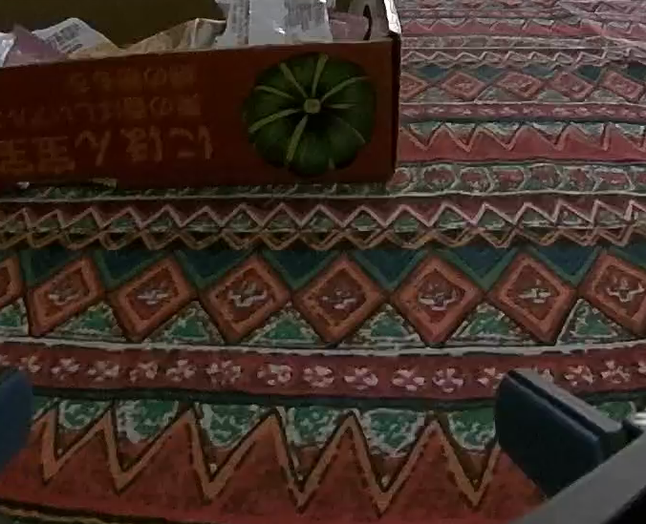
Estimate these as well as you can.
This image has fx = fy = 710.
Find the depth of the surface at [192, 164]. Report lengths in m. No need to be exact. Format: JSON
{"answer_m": 0.33}

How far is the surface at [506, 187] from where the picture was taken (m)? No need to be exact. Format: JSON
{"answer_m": 0.32}

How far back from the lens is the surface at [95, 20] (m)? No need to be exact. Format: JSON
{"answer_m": 0.51}

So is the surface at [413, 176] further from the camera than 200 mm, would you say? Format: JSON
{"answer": true}

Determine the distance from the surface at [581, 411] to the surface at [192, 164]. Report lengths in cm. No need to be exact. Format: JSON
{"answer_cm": 25}

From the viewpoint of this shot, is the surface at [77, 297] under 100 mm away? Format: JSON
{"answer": false}

